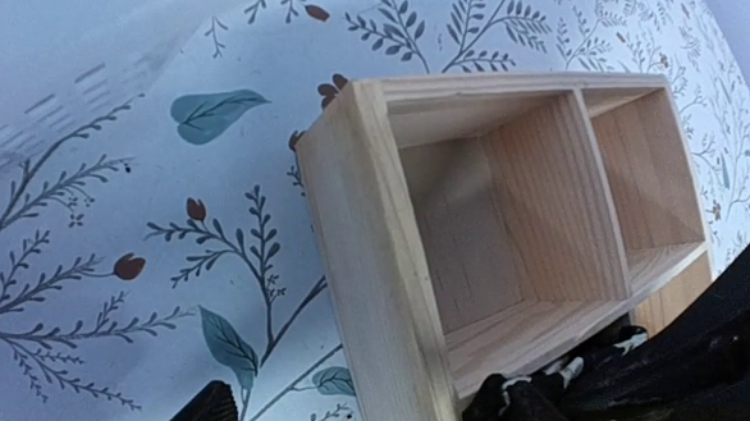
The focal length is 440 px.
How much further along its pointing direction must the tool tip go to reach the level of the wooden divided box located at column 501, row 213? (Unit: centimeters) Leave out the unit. 8.9
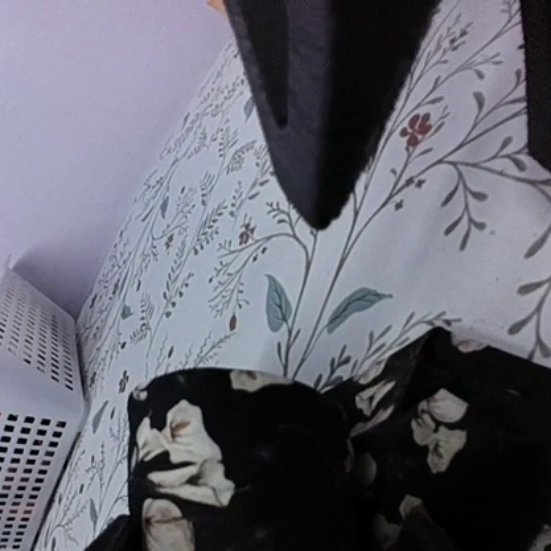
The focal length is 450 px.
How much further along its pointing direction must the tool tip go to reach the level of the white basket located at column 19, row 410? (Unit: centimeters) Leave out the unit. 16.8
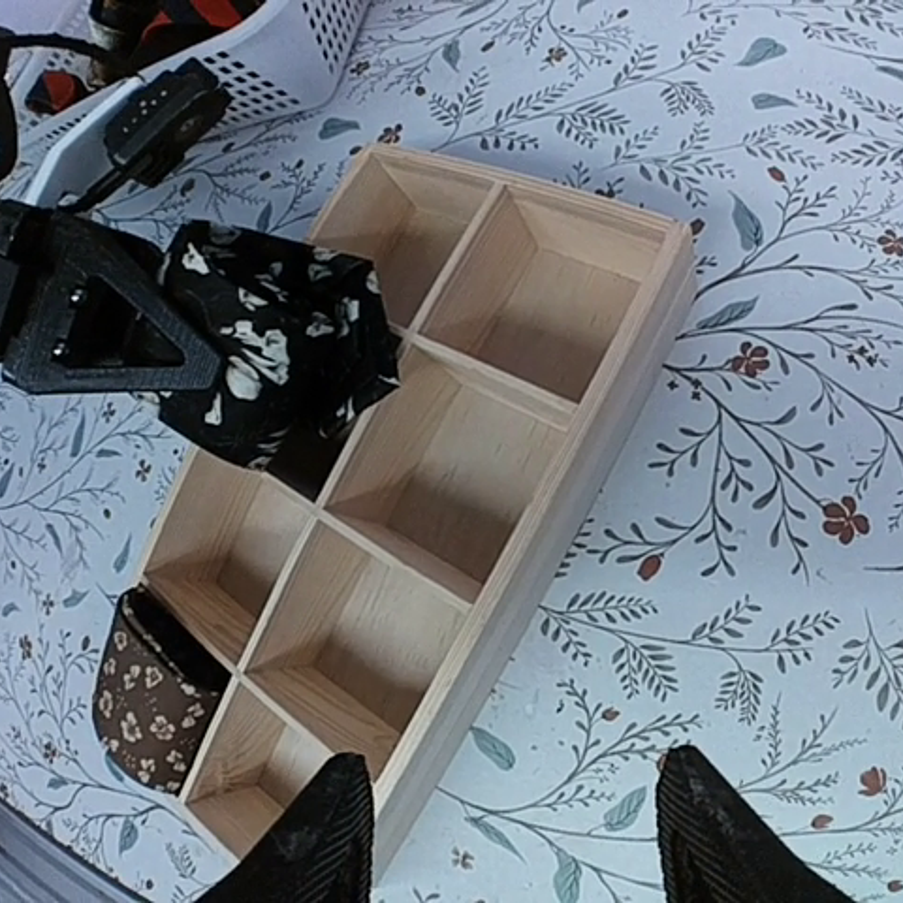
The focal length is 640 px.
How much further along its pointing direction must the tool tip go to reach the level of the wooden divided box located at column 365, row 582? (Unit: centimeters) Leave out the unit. 15.7
